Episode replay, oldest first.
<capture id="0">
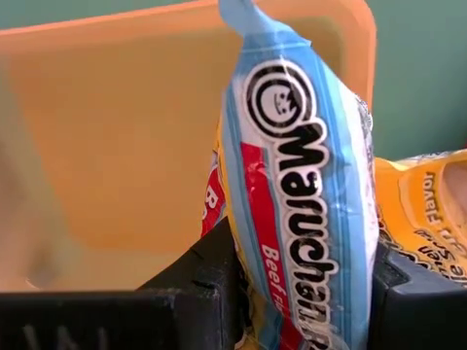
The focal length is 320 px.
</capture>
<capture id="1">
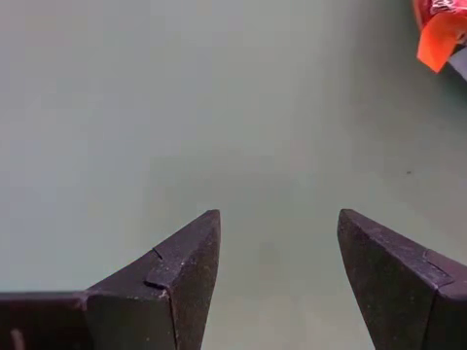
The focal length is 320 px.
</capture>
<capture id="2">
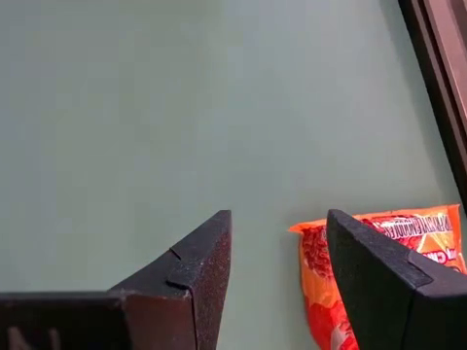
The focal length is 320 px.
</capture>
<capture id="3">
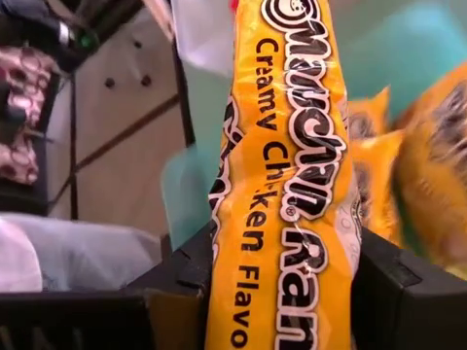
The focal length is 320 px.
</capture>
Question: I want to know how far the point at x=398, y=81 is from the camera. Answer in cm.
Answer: Its depth is about 21.3 cm.

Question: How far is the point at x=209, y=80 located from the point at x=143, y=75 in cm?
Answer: Around 163.5 cm, point to point.

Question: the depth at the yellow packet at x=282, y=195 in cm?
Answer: Close to 6.5 cm.

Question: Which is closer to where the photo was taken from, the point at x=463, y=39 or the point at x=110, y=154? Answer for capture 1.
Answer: The point at x=463, y=39, by the look of it.

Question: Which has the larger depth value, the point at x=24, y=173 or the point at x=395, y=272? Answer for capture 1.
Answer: The point at x=24, y=173 lies farther out.

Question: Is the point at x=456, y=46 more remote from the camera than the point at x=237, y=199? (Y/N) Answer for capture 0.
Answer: Y

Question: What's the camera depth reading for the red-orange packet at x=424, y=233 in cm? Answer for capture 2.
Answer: Approximately 24.8 cm.

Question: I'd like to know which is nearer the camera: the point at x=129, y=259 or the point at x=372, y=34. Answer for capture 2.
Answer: That would be the point at x=129, y=259.

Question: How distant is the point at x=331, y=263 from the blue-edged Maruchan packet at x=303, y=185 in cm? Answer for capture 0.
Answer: Best guess: 1.6 cm.

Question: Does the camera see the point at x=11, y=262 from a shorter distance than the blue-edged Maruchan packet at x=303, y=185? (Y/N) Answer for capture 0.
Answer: N

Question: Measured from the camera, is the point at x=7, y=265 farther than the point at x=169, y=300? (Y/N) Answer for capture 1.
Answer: Y

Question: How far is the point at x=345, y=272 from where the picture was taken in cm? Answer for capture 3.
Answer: Close to 6.0 cm.

